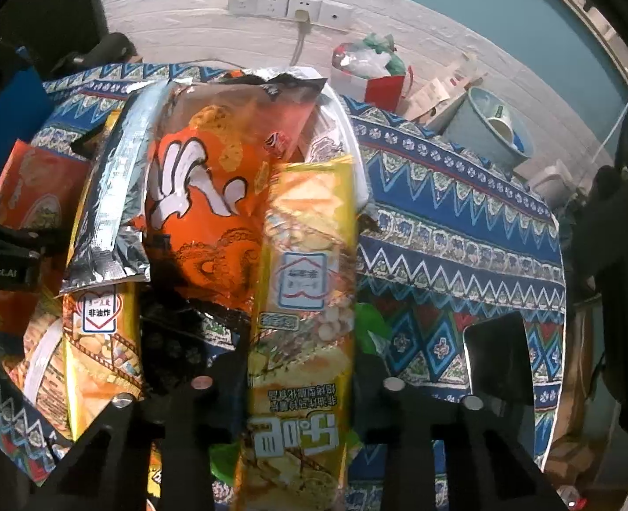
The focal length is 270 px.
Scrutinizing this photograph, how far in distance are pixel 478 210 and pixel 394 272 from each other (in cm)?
11.6

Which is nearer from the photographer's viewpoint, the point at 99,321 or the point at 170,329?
the point at 99,321

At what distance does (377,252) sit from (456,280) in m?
0.074

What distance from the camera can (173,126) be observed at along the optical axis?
112 mm

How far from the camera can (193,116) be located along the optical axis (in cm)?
11.2

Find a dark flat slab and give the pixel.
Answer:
(499, 355)

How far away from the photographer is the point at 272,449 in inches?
2.87

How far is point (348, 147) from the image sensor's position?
15.8 centimetres

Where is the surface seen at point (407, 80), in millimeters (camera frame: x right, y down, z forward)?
(224, -409, 512)

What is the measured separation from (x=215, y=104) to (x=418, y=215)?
17.2 cm

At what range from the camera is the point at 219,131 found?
0.112 metres

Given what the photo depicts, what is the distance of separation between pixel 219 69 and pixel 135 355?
0.251 m

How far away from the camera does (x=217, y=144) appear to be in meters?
0.112

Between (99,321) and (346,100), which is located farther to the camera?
(346,100)

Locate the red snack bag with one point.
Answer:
(42,187)

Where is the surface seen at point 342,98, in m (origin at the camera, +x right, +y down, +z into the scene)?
(0.028, -0.145, 0.220)

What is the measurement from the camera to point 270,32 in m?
0.574

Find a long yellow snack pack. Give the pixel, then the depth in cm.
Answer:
(305, 253), 10.8 cm

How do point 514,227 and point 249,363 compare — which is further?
point 514,227

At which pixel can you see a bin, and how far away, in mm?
[486,128], 480 mm

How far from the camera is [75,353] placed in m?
0.076
